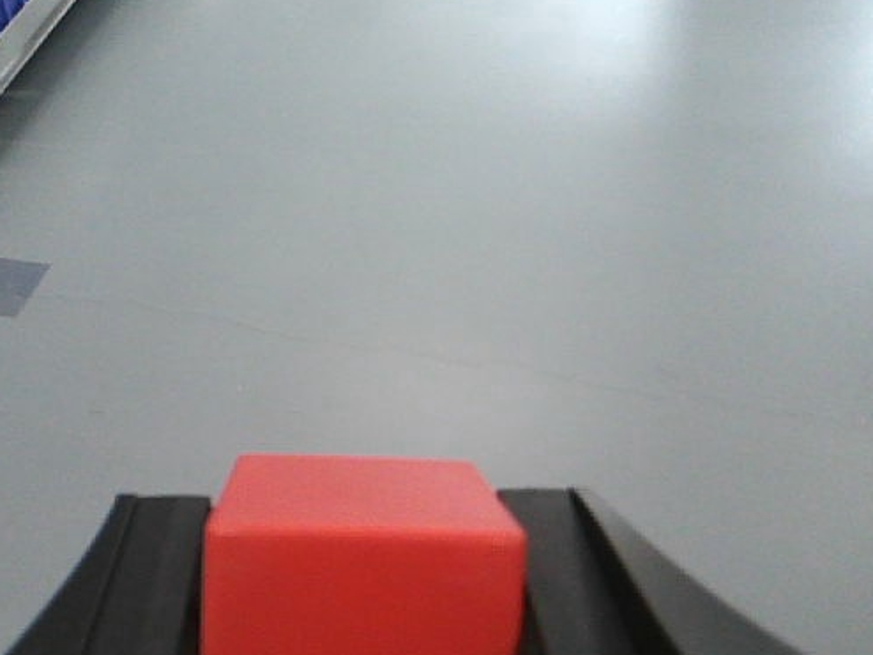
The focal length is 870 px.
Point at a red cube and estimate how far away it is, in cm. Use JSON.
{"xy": [363, 617], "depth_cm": 9.4}
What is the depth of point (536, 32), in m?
2.02
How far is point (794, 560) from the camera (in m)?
1.21
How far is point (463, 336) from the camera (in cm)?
146.1
